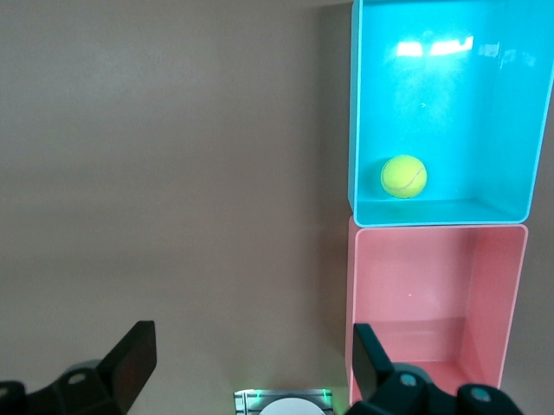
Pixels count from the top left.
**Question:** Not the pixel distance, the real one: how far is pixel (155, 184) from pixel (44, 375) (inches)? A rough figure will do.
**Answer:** 18

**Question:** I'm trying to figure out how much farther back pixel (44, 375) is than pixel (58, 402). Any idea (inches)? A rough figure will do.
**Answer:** 22

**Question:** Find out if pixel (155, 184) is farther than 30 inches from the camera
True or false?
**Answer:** False

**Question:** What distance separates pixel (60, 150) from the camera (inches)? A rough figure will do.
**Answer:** 21

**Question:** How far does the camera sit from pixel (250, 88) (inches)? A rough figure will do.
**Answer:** 20

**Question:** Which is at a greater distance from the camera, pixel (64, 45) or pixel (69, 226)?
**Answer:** pixel (69, 226)

